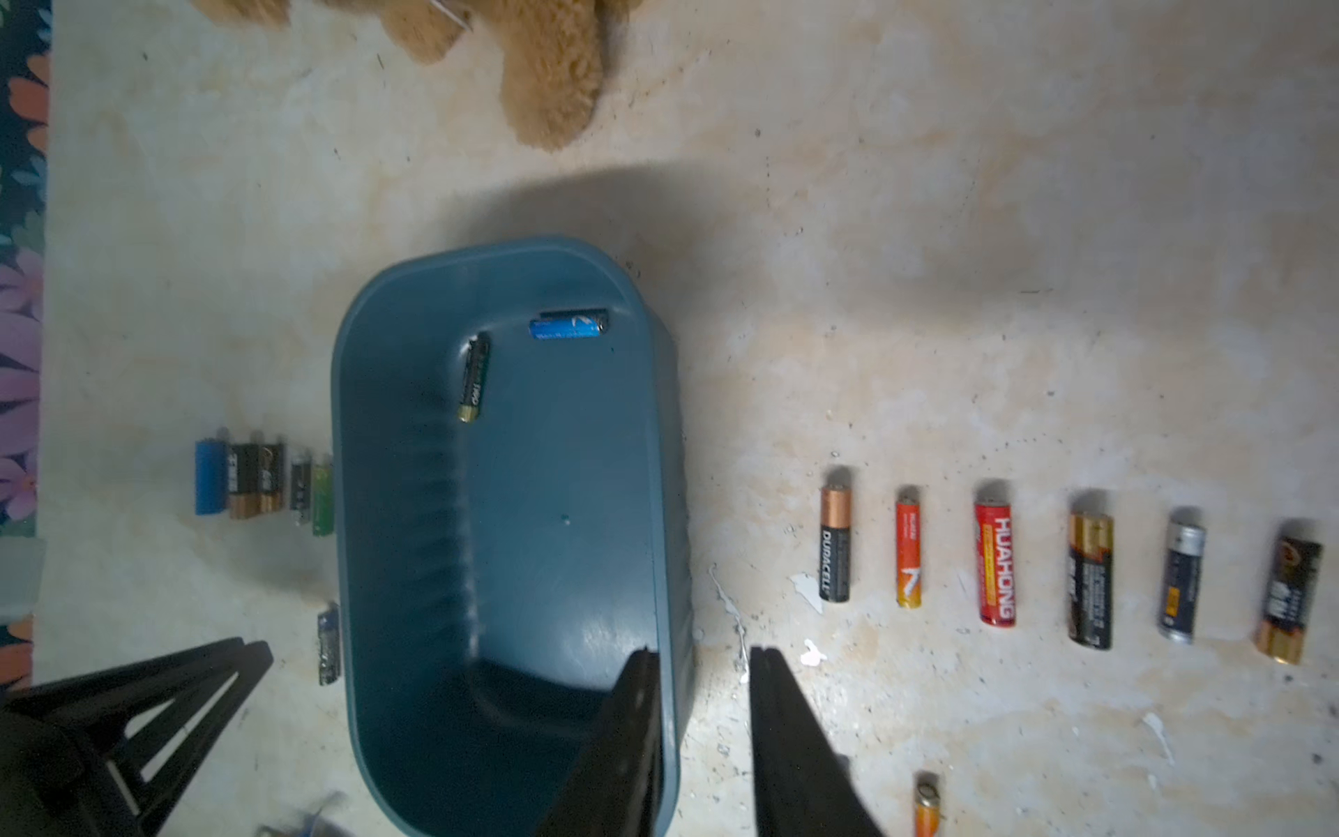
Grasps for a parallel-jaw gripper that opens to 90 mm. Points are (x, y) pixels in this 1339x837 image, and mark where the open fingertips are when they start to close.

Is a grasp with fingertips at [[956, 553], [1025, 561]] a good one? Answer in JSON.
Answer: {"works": true}

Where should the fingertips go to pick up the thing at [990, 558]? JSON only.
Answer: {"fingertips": [[946, 555], [1036, 559]]}

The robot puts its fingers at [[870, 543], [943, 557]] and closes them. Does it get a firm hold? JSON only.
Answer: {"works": true}

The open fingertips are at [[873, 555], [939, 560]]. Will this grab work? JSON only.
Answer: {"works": true}

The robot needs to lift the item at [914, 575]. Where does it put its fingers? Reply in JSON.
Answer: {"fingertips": [[869, 548], [944, 552]]}

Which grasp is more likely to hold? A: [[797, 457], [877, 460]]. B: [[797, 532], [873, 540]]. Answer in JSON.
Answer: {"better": "B", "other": "misses"}

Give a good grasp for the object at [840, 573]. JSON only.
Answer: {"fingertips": [[796, 536], [875, 543]]}

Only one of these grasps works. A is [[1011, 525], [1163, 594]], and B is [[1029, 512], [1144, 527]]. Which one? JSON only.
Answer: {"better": "B", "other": "blocked"}

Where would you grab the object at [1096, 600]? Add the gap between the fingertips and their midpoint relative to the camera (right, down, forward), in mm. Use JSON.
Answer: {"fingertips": [[1034, 568], [1132, 578]], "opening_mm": 34, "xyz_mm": [165, 62, 193]}

